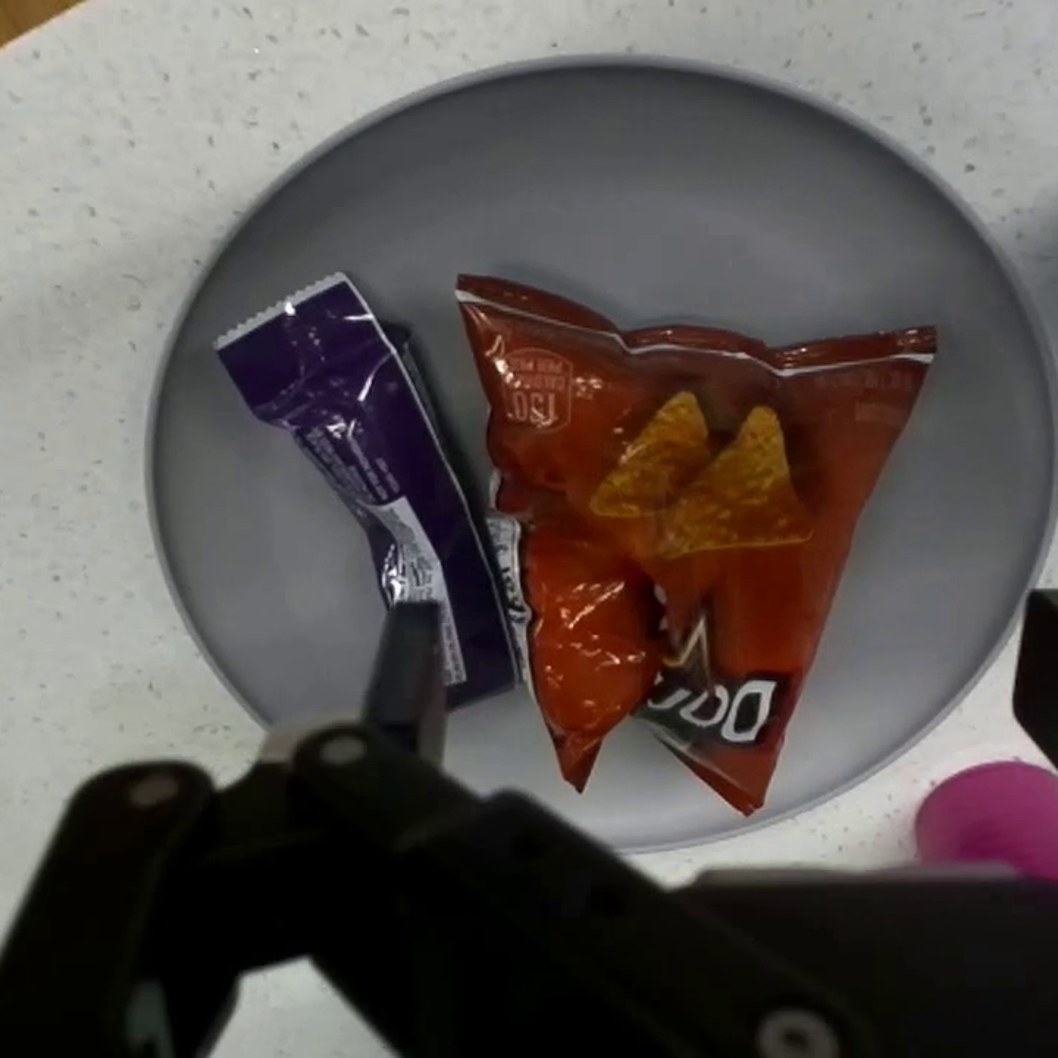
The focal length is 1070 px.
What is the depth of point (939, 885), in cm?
9.3
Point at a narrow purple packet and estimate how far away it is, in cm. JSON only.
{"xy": [360, 412], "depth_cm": 28.5}
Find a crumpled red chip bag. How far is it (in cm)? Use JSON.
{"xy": [756, 575], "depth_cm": 28.1}
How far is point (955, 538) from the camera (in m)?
0.327
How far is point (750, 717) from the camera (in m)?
0.299
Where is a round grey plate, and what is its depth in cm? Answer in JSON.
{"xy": [666, 177], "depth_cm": 27.7}
